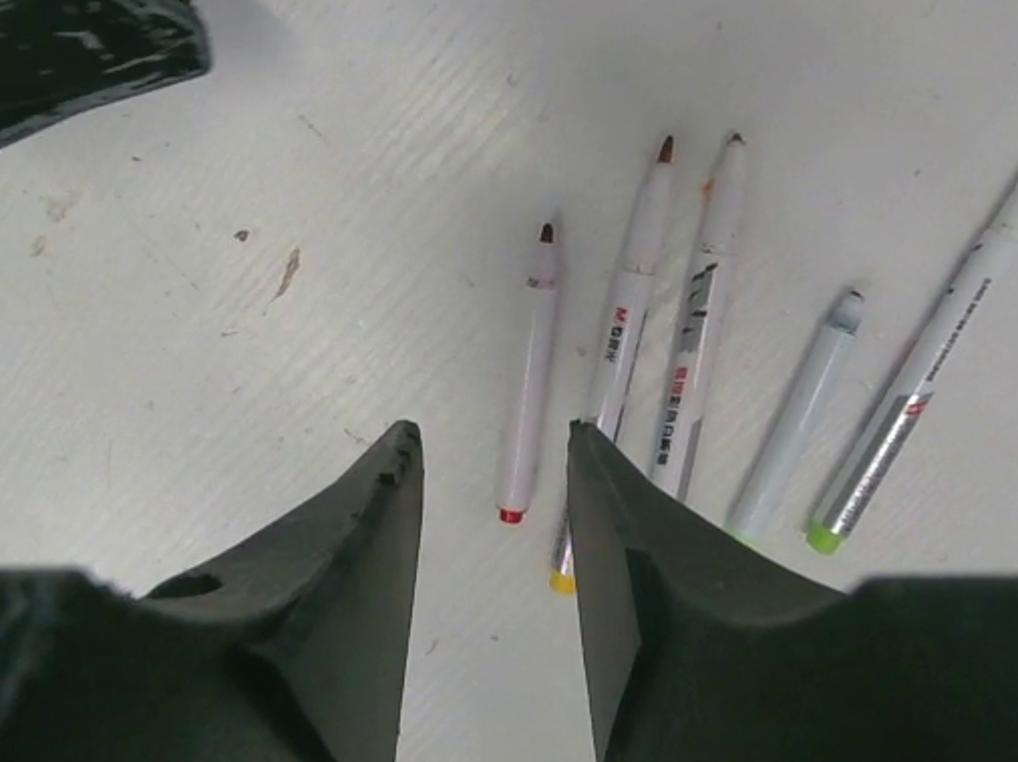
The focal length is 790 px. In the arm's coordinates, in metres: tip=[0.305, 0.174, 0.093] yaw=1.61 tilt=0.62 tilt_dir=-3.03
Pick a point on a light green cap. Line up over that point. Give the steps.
Light green cap: pixel (819, 539)
Going straight down, the gripper lands at: (513, 339)
Gap right in the image: about 0.090 m
Gap up in the image: about -0.057 m
Image right, in the arm's axes = (cos(yaw), sin(yaw)) = (cos(1.61), sin(1.61)) = (-0.039, 0.999)
Image up, in the arm's axes = (-sin(yaw), cos(yaw)) = (-0.999, -0.039)
Move = gap right * image right + gap up * image up = 0.090 * (-0.039, 0.999) + (-0.057) * (-0.999, -0.039) = (0.053, 0.092) m
New position = tip + move = (0.305, 0.174) + (0.053, 0.092) = (0.358, 0.266) m
Length of the move = sqrt(0.053^2 + 0.092^2) = 0.106 m
Lined up before the move (within 0.02 m)? 0.106 >= 0.02, so no
